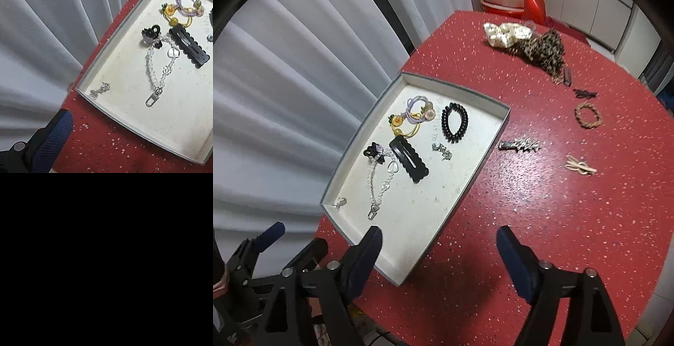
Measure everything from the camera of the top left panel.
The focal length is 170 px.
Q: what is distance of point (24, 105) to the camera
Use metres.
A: 0.414 m
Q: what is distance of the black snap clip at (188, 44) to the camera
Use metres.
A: 0.246 m
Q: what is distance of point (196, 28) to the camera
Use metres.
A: 0.254 m
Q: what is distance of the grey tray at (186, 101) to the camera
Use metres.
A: 0.238 m
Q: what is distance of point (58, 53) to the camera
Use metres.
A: 0.514 m
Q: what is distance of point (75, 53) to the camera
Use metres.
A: 0.633 m
